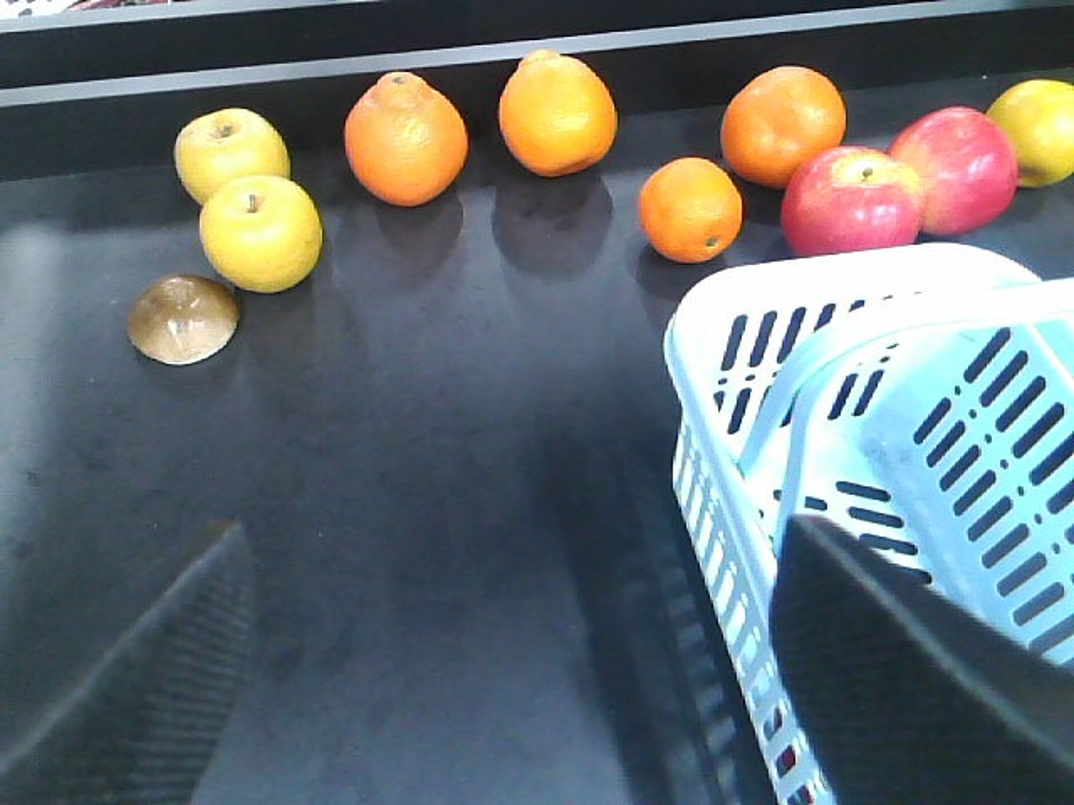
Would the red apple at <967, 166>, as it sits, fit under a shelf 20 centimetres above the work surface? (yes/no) Yes.
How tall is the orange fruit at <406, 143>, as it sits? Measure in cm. Its top is 8.9 centimetres up.
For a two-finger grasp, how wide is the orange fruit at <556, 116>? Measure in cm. Maybe 9.4 centimetres.
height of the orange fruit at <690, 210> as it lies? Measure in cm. Its top is 6.9 centimetres up.
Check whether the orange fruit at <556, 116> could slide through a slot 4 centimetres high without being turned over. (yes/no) No.
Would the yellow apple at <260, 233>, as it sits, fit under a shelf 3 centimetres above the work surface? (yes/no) No.
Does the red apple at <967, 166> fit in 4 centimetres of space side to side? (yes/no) No.
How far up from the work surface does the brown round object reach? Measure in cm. I'd say 2.8 centimetres.
